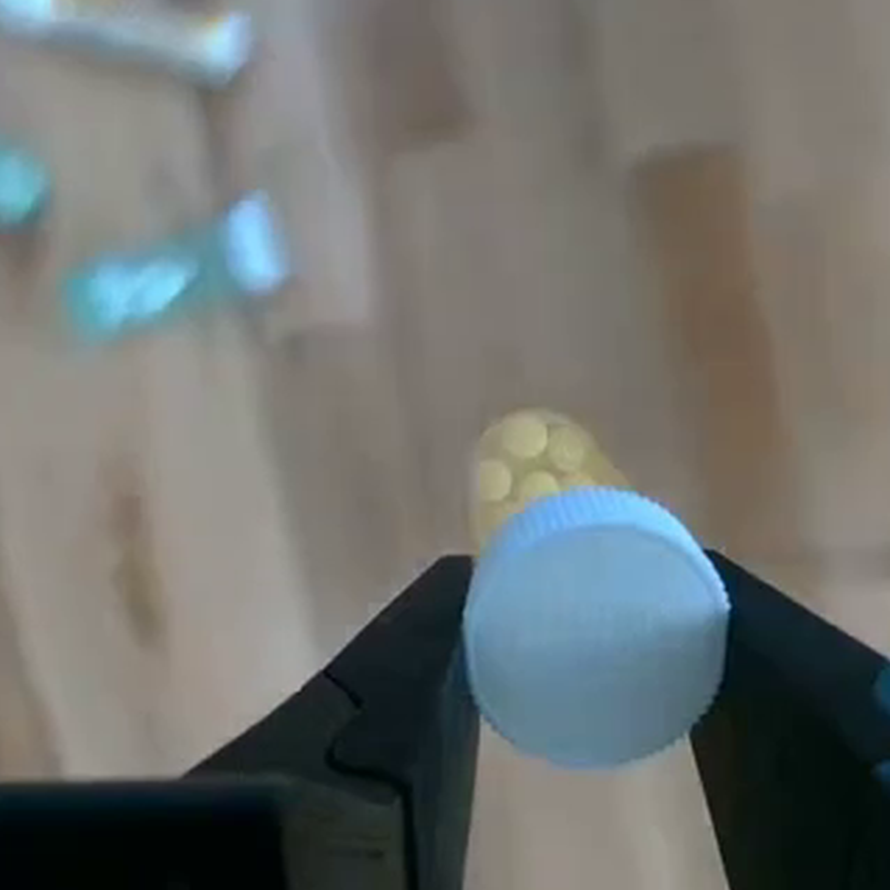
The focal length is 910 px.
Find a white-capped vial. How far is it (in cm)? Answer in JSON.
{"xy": [54, 4], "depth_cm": 27.9}
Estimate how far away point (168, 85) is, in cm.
28.7
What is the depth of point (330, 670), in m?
0.075
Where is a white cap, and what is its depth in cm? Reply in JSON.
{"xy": [595, 626], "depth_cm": 8.5}
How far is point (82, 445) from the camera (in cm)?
28.8
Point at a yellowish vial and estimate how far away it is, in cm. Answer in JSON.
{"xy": [564, 467], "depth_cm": 14.2}
